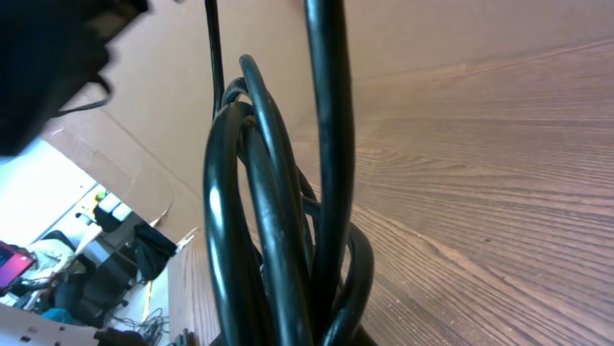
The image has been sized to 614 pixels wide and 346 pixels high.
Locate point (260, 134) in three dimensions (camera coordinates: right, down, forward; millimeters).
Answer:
(-12, -10, 82)

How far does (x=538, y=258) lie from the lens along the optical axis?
0.950 feet

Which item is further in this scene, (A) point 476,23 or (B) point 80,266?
(B) point 80,266

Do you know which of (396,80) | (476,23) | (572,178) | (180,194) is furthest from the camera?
(180,194)

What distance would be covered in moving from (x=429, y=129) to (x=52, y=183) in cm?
370.7

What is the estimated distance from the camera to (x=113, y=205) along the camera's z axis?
1.274 meters

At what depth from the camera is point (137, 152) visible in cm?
83.6

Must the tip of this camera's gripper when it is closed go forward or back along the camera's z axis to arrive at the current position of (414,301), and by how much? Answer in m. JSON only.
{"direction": "forward", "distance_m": 0.243}

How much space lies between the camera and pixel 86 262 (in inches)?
123.41

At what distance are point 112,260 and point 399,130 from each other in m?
3.574

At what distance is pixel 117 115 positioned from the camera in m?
0.806

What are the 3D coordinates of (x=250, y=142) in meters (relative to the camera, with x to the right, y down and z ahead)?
(-0.014, -0.007, 0.079)

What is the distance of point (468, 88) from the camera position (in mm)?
553

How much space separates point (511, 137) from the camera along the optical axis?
41.1 centimetres

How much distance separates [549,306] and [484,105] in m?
0.329

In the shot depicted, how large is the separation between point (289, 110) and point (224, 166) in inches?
37.56

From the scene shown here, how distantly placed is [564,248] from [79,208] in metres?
3.834

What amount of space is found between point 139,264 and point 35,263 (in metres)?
0.845

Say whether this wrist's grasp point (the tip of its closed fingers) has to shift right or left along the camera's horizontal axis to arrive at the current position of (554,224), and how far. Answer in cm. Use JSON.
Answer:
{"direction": "right", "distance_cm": 24.4}

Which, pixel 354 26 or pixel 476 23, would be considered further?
pixel 354 26

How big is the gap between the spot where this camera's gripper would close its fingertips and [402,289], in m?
0.303

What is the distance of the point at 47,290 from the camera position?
2.569m

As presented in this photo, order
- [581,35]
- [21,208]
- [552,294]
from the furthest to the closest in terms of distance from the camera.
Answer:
1. [21,208]
2. [581,35]
3. [552,294]

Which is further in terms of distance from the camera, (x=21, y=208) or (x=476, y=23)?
(x=21, y=208)

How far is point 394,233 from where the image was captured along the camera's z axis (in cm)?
42.5

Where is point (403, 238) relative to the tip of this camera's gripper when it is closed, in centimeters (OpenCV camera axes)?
(13.0, 5.4, 31.4)

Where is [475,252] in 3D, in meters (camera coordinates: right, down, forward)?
(0.184, 0.087, 0.333)
